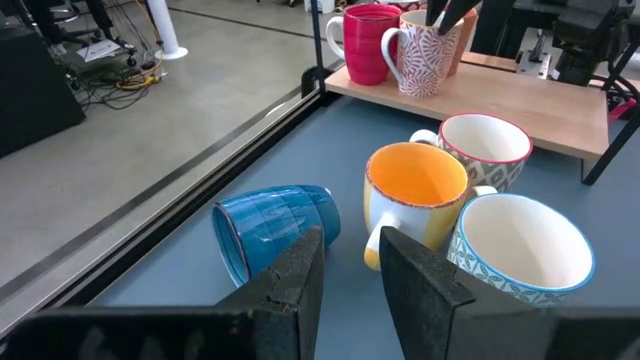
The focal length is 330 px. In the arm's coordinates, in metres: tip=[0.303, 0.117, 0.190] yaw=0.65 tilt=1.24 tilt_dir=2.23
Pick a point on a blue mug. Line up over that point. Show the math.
Blue mug: pixel (275, 230)
Spot straight below the gripper: below the image
Gap right in the image ≈ -0.051 m
Gap up in the image ≈ 0.105 m
Image right, in the arm's axes = (cos(yaw), sin(yaw)) = (cos(0.65), sin(0.65)) = (0.796, 0.605)
Image up, in the arm's axes = (-sin(yaw), cos(yaw)) = (-0.605, 0.796)
Move = gap right · image right + gap up · image up = -0.051 · (0.796, 0.605) + 0.105 · (-0.605, 0.796) = (-0.104, 0.053) m
Target = tip + move = (0.303, 0.117) + (-0.104, 0.053) = (0.199, 0.170) m
Distance to move = √((-0.104)² + 0.053²) = 0.117 m
Already lined up (within 0.02 m)? 0.117 ≥ 0.02, so no
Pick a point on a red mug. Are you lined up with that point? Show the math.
Red mug: pixel (369, 43)
Spot straight below the gripper: below the image
Gap right in the image ≈ 0.055 m
Gap up in the image ≈ 0.426 m
Image right, in the arm's axes = (cos(yaw), sin(yaw)) = (cos(0.65), sin(0.65)) = (0.796, 0.605)
Image up, in the arm's axes = (-sin(yaw), cos(yaw)) = (-0.605, 0.796)
Move = gap right · image right + gap up · image up = 0.055 · (0.796, 0.605) + 0.426 · (-0.605, 0.796) = (-0.214, 0.372) m
Target = tip + move = (0.303, 0.117) + (-0.214, 0.372) = (0.089, 0.489) m
Distance to move = √((-0.214)² + 0.372²) = 0.429 m
Lined up (within 0.02 m)? 0.429 ≥ 0.02, so no
